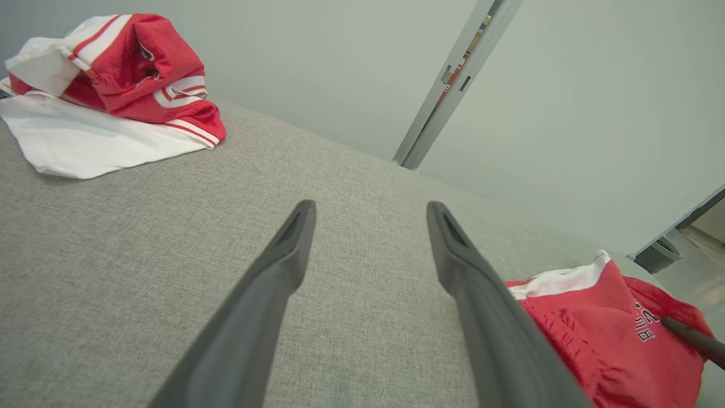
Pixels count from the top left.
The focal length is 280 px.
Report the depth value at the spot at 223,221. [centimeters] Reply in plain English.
Relative to the camera, the spot at 223,221 sits at a depth of 20.9 cm.
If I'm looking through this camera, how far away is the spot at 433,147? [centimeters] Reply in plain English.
The range from the camera to the spot at 433,147 is 72.3 cm.
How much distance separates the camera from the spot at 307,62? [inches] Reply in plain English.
In this image, the depth of the spot at 307,62 is roughly 23.5 in.
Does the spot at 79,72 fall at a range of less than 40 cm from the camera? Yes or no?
Yes
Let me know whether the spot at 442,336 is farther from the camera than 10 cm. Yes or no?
Yes
